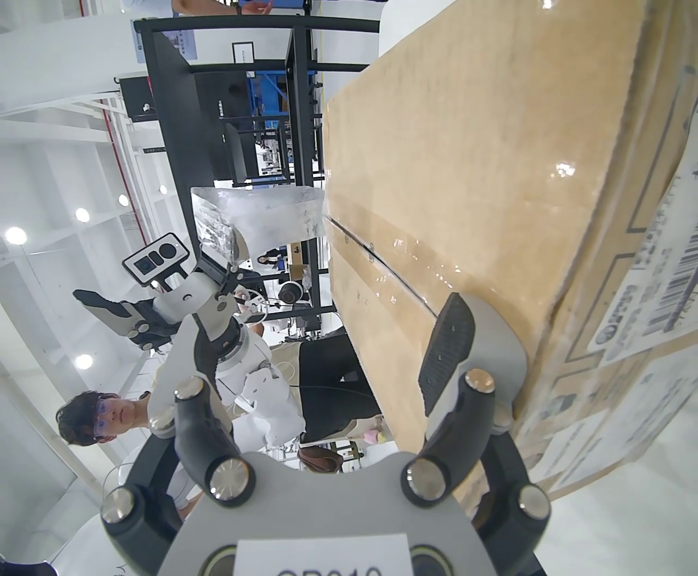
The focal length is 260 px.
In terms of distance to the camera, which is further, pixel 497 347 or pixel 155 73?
pixel 155 73

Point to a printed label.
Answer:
(653, 305)

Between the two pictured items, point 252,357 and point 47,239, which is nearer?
point 252,357

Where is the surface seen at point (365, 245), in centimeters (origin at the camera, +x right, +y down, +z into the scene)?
(1.9, -3.2, 21.2)

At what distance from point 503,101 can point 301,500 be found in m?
0.12

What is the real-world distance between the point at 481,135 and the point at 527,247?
4.2 centimetres

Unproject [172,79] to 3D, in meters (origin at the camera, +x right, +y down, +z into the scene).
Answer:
(-0.444, -0.550, 0.659)

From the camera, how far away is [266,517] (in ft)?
0.17

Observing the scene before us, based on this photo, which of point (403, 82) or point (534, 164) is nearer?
point (534, 164)

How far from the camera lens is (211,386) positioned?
0.08 meters

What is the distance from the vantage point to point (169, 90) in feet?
2.09

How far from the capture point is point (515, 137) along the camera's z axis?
7.3 cm

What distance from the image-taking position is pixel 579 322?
2.64 inches

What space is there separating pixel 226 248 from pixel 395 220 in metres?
0.16

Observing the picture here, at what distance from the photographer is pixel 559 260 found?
6.6cm

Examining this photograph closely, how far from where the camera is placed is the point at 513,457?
0.07 metres

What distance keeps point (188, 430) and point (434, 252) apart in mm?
112

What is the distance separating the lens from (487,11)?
7.2cm
